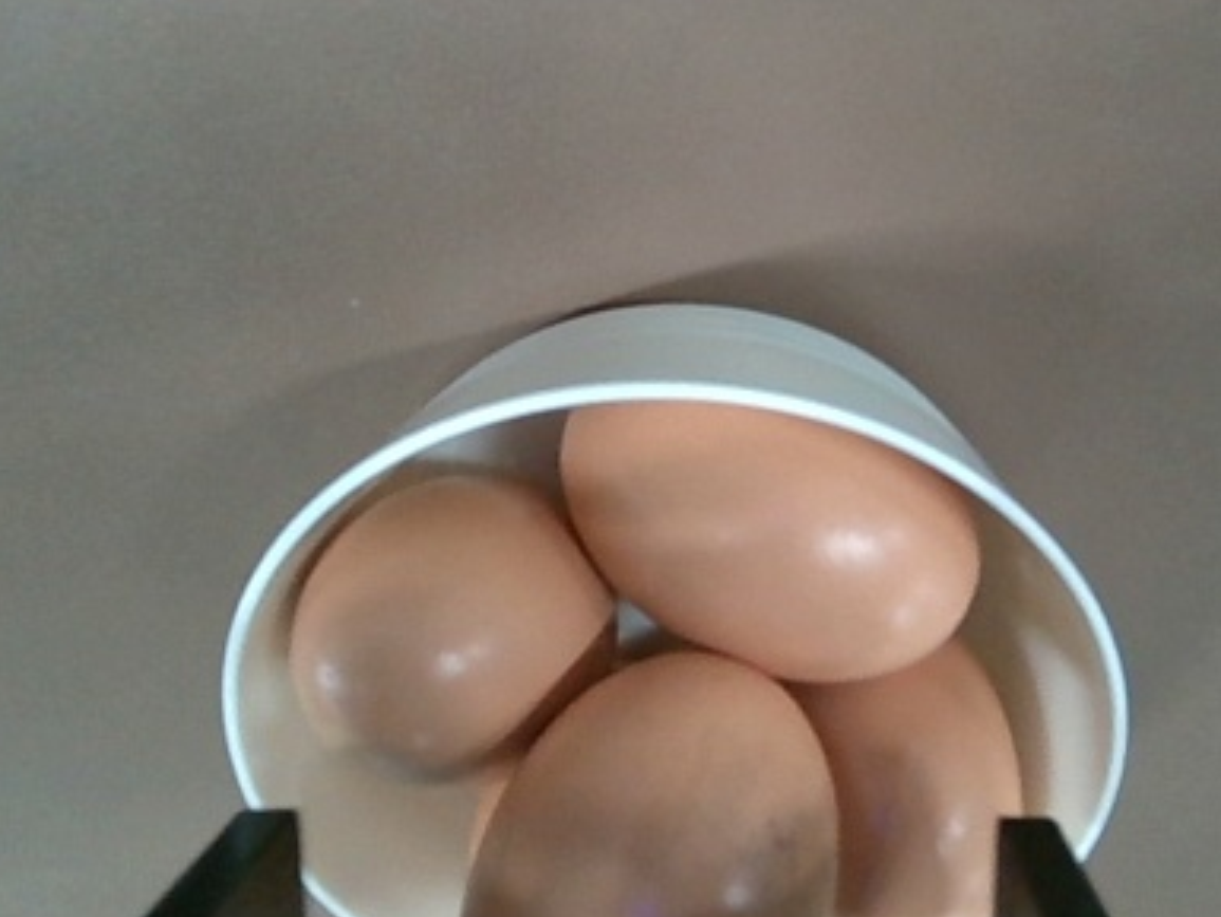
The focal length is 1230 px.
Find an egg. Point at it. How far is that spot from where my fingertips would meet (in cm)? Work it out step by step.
Where the fingertips would meet: pixel (659, 848), depth ≈ 16.4 cm
Egg: pixel (651, 905), depth ≈ 13.9 cm
Forward = object depth - fingertip depth = 13.9 - 16.4 = -2.5 cm
Right of the fingertips ≈ 0.1 cm
Down from the fingertips ≈ -0.2 cm
Distance = √(forward² + right² + down²) = √((-2.5)² + 0.1² + (-0.2)²) = 2.5 cm
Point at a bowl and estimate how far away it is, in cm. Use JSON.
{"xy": [344, 877], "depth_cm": 18.3}
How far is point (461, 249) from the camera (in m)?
0.178
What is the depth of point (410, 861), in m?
0.190
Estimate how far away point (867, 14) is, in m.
0.161
